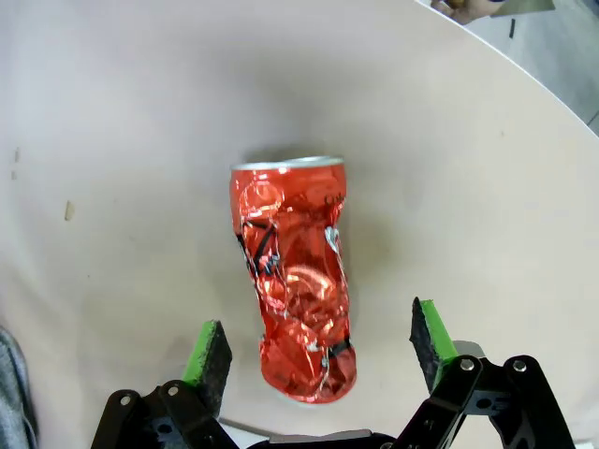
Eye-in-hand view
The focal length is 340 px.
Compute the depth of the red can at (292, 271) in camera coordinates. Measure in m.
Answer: 0.141 meters.
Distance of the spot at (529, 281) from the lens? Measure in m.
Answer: 0.194 meters.
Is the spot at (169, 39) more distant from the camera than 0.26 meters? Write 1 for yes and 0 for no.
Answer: 0
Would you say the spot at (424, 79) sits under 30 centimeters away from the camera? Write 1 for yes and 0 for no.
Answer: 1
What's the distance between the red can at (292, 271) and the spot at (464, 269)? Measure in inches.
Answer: 4.5 inches.
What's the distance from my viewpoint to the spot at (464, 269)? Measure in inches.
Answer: 7.4 inches.
